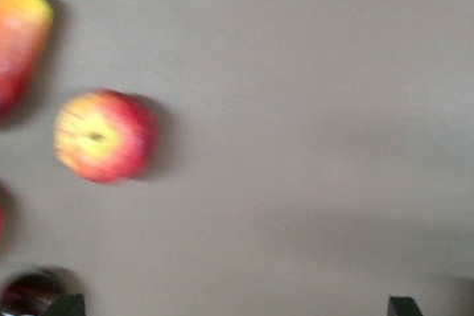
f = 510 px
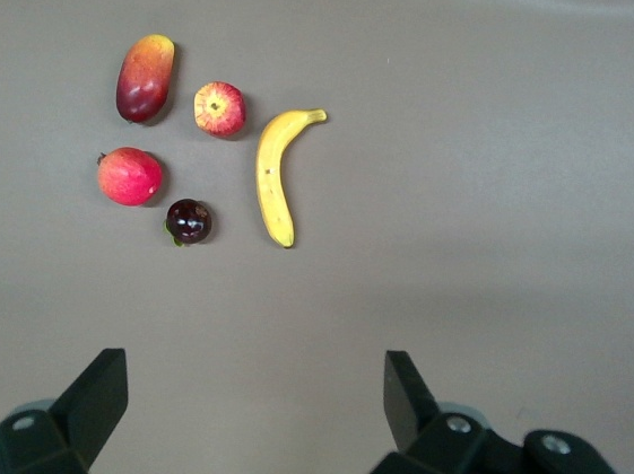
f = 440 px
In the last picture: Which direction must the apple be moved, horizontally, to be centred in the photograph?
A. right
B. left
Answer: A. right
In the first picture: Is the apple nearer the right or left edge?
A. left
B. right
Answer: A. left
